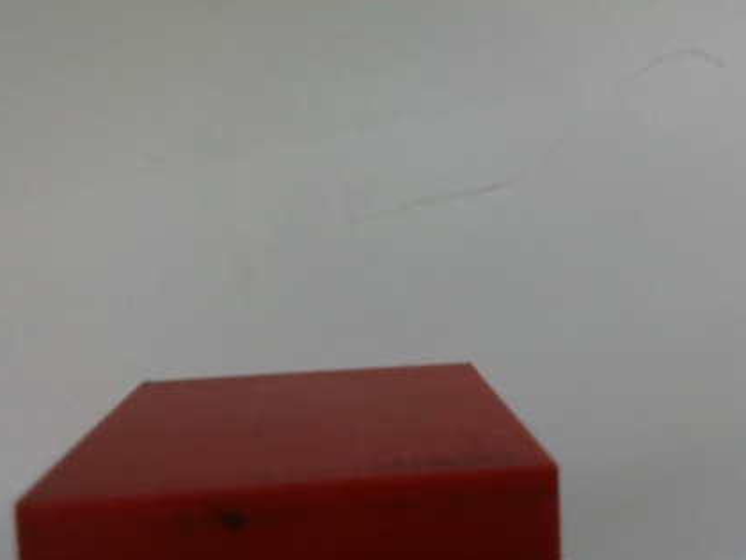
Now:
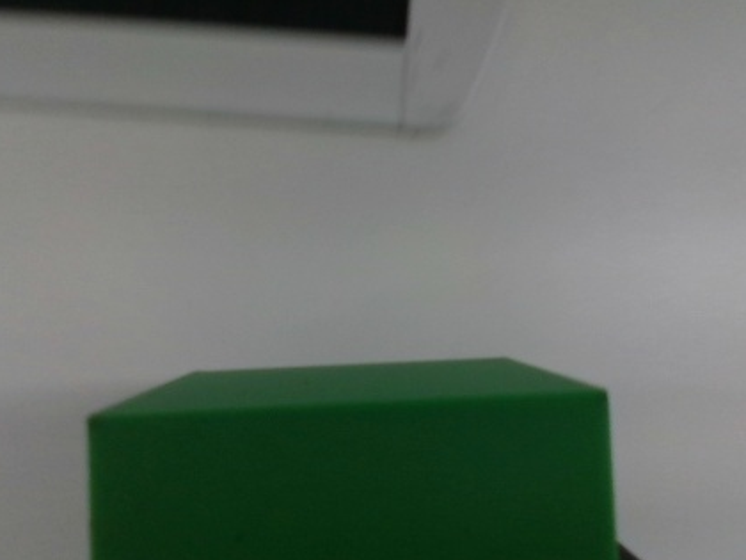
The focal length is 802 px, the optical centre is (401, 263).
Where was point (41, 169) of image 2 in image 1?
out of view
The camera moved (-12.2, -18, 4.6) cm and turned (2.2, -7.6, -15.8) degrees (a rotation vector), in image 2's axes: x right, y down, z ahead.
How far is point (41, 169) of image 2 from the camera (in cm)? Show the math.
Same point in image 1: out of view, so can't triangulate
Estimated depth ~ 17.1 cm
